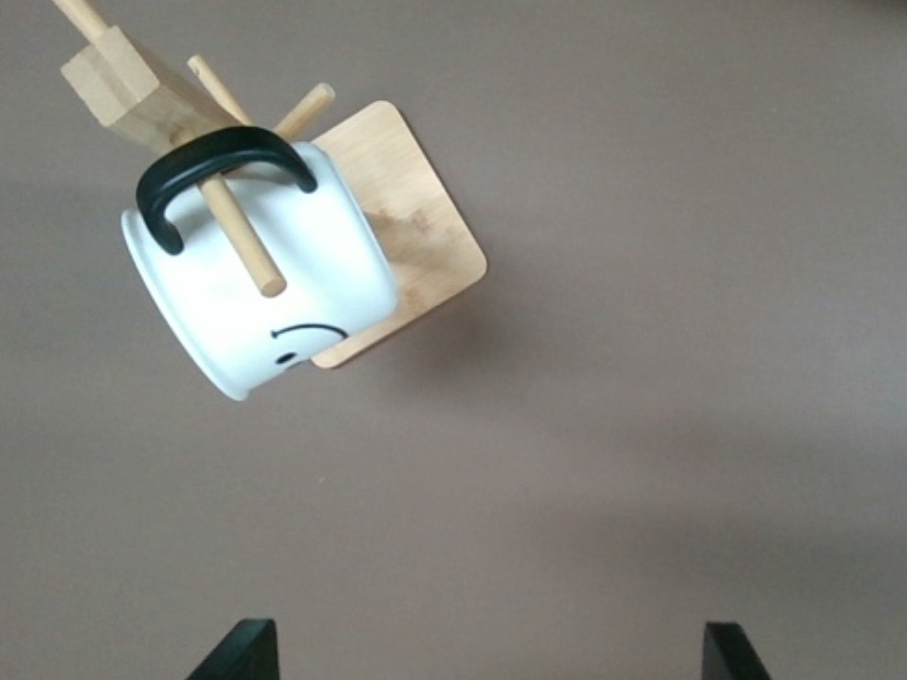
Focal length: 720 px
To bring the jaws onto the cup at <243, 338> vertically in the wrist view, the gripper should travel 2.8 inches up.
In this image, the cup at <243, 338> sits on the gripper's left.
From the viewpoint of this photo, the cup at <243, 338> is 11.7 inches away.
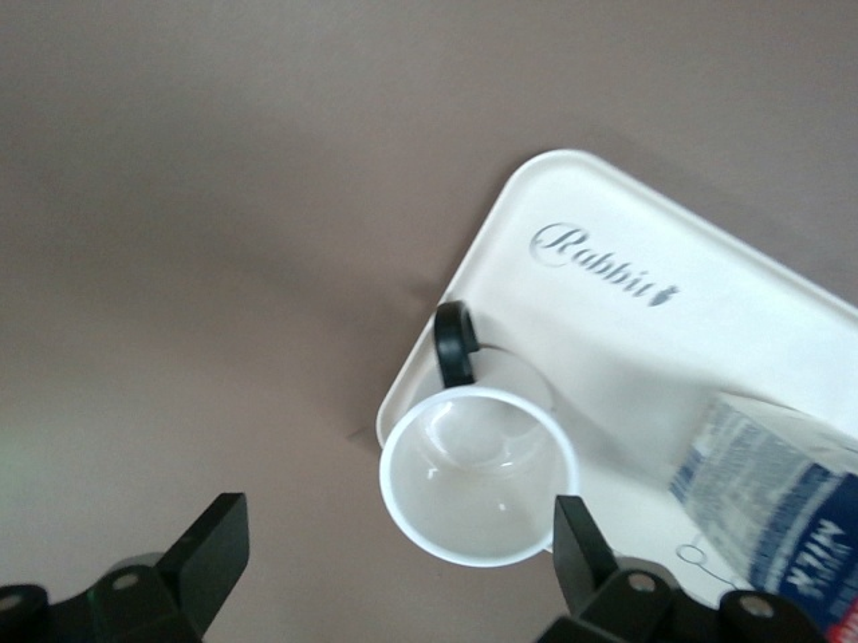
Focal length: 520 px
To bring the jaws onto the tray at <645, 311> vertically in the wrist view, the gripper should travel 2.3 inches up.
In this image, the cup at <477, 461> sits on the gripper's right.
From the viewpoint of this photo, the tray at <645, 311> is 12.1 inches away.
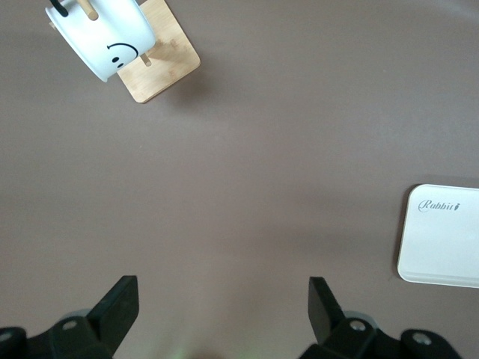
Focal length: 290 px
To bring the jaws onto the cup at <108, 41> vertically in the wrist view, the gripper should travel 8.2 inches up.
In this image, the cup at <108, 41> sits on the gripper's left.
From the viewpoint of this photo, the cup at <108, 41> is 12.9 inches away.
